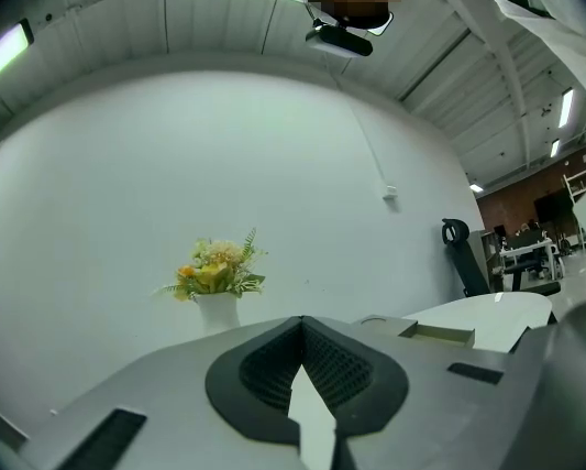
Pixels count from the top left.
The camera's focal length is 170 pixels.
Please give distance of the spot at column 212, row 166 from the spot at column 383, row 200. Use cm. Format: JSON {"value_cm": 79.3}
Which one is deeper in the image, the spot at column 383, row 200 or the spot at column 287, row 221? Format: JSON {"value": "spot at column 383, row 200"}
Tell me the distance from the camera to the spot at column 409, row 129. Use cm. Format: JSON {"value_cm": 117.5}
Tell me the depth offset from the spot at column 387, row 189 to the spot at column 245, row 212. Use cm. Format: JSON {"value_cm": -19.2}
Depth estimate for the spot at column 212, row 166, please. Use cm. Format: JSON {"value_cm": 56.4}
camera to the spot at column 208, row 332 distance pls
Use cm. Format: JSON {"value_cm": 24.4}
